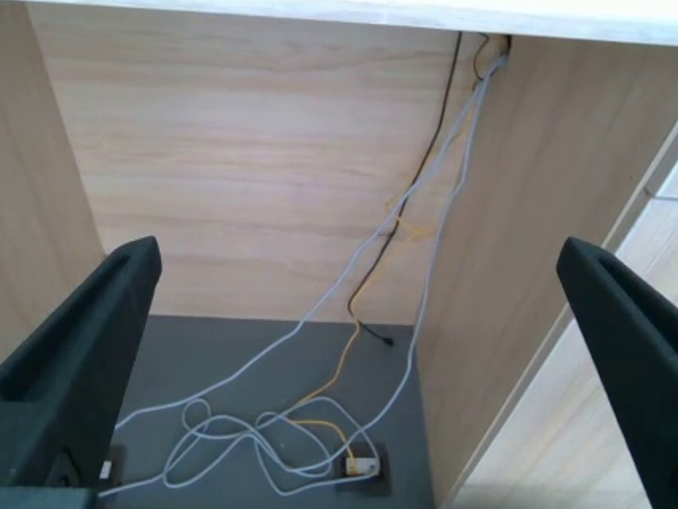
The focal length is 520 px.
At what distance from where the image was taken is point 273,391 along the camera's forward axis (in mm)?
1212

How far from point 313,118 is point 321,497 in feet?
2.42

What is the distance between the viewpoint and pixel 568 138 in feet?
2.07

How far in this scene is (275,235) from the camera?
1161 mm

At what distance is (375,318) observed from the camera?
1.35 metres

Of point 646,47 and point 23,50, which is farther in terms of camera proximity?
point 23,50

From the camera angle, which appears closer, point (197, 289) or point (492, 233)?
point (492, 233)

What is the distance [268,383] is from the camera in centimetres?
122.4

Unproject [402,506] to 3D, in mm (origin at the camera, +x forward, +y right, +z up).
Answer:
(1068, 128, -509)

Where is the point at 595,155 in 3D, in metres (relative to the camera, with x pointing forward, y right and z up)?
(0.570, 0.267, 0.102)

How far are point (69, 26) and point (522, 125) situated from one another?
28.07 inches

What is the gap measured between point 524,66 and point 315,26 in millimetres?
323

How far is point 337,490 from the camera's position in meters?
1.08

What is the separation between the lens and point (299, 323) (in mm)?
1338

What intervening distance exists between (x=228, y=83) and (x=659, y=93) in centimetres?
66.3

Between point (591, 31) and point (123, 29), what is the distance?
2.441 feet

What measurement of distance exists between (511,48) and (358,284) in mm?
619

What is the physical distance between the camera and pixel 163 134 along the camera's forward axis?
39.01 inches

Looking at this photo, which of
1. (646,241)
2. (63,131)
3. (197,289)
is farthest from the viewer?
(197,289)

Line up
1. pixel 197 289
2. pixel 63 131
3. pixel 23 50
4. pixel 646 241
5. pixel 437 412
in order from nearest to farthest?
1. pixel 646 241
2. pixel 23 50
3. pixel 63 131
4. pixel 437 412
5. pixel 197 289

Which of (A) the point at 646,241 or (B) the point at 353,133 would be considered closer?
(A) the point at 646,241

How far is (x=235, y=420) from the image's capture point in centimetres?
115.9

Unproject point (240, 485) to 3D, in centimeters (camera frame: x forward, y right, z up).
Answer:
(107.2, -20.1, -47.2)
